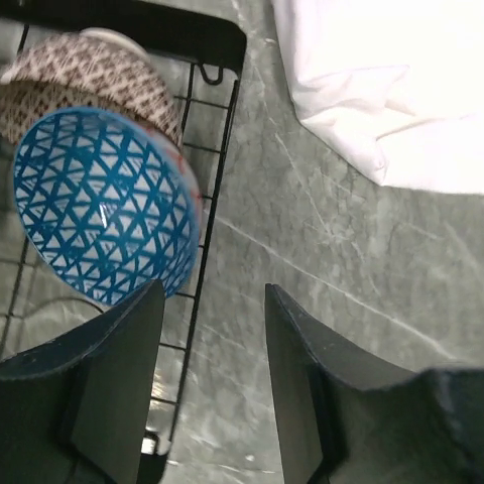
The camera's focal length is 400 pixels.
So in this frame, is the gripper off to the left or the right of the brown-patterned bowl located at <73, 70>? right
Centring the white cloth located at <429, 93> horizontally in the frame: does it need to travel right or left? left
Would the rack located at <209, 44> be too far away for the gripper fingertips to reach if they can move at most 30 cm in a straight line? no
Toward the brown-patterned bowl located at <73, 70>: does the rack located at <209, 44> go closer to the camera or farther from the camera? closer
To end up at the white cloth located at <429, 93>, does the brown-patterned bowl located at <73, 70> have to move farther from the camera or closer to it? farther
